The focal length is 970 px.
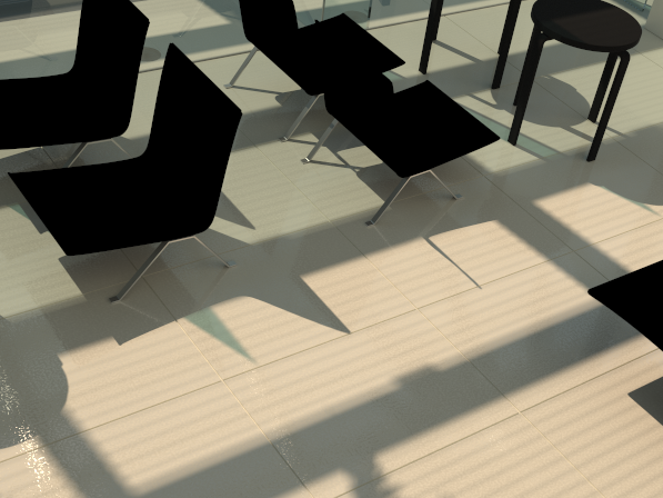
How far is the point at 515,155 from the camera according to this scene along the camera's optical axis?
6.30 metres

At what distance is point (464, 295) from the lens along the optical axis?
5122 millimetres

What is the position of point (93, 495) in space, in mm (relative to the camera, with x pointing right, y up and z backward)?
(-961, -988, -3842)

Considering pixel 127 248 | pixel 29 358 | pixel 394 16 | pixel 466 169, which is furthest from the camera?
pixel 394 16

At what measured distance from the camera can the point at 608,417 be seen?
4.51m

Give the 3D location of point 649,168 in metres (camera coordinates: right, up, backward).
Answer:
(2.06, 0.51, -6.37)

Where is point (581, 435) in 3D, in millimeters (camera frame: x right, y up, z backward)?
(1164, -858, -4397)

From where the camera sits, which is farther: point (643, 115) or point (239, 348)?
point (643, 115)

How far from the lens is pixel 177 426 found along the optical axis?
4.18 m

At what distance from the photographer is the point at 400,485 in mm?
4047

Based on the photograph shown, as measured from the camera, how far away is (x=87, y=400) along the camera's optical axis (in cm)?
425

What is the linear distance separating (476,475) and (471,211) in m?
2.01

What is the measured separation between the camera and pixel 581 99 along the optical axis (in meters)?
6.99

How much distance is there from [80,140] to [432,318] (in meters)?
2.08

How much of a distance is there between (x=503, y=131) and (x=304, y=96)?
1.32 metres

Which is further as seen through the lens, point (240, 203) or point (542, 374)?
point (240, 203)

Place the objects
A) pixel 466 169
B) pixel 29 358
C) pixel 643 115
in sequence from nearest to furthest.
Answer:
pixel 29 358
pixel 466 169
pixel 643 115

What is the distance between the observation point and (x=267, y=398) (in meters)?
4.37

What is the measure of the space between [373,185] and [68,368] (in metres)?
2.24

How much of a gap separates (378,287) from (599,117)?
2.59 m

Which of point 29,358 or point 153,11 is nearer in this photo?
point 29,358

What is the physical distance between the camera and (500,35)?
7.64 meters

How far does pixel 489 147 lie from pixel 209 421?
2969mm
